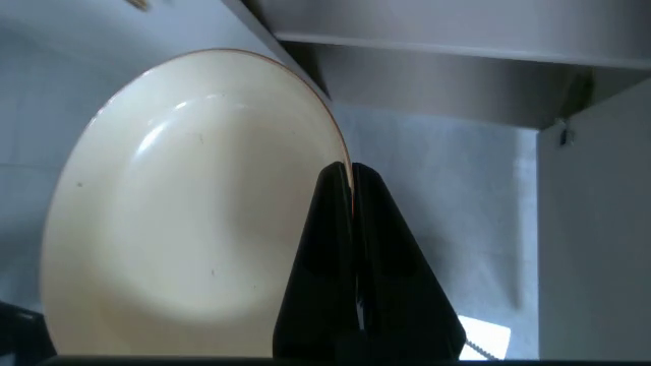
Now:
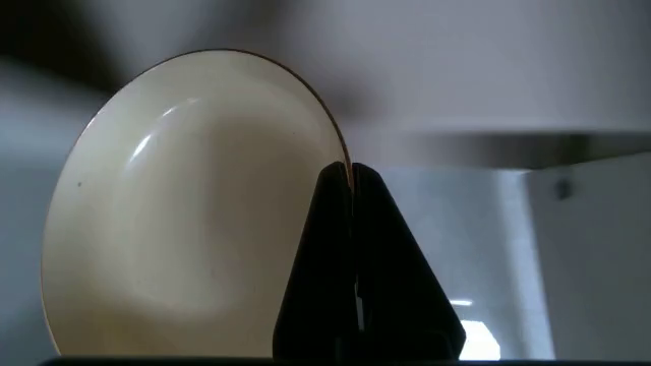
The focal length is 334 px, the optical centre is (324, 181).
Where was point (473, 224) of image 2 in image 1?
[490, 181]
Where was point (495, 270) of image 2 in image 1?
[503, 223]
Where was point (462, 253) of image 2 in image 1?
[475, 205]
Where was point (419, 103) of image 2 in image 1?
[449, 32]
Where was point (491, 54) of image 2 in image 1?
[506, 0]
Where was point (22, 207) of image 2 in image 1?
hidden
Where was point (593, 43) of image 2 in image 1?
out of view
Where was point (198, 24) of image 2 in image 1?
out of view
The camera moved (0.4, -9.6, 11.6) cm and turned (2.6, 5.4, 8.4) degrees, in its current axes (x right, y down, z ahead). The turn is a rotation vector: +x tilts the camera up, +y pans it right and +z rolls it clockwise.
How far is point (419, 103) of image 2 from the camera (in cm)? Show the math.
Match in image 1: (449, 32)
Lens distortion: small
With the camera's turn undone = (449, 32) rotated by (-2.6, -5.4, -8.4) degrees = (392, 40)
Parallax in y = 40 - 103 = -63 px
Pixels from centre = 40 - 181 = -141 px
Depth = (focal length * move down - pixels from centre * move ahead) / parallax = (334 * (-9.6) - (-141) * 11.6) / (-63) = (-3206.4 - (-1635.6)) / (-63) = -1570.8 / (-63) = 24.9 cm
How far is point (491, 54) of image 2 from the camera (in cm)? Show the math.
Match in image 1: (506, 0)
Lens distortion: small
With the camera's turn undone = (506, 0) rotated by (-2.6, -5.4, -8.4) degrees = (438, 5)
Parallax in x = 438 - 491 = -53 px
Pixels from centre = 438 - 324 = 114 px
Depth = (focal length * move right - pixels from centre * move ahead) / parallax = (334 * 0.4 - 114 * 11.6) / (-53) = (133.6 - 1322.4) / (-53) = -1188.8 / (-53) = 22.4 cm
